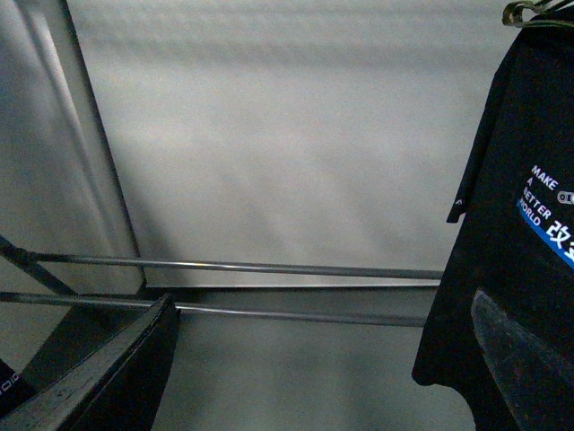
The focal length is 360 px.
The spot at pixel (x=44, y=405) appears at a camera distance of 6.1 cm.
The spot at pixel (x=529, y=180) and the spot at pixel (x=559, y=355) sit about 53.9 cm from each other.
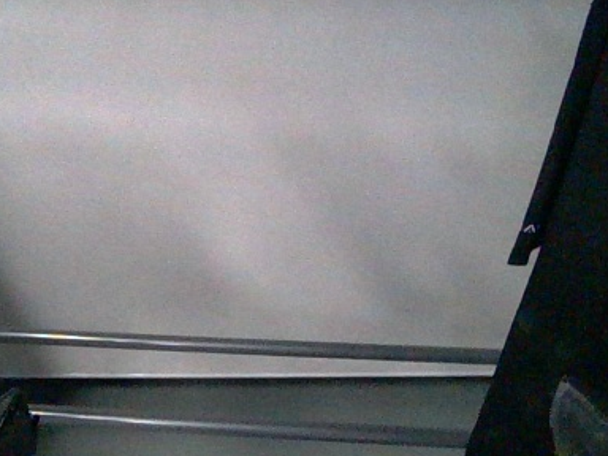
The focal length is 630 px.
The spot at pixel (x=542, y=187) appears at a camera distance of 65.7 cm.
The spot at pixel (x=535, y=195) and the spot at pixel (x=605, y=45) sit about 15.5 cm from each other.
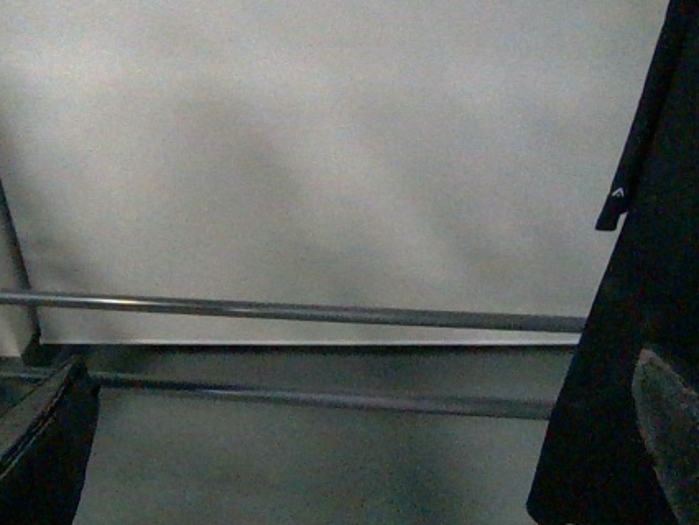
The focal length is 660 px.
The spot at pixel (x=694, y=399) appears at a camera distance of 9.0 cm.
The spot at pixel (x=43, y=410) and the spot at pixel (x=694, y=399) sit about 8.5 cm from each other.
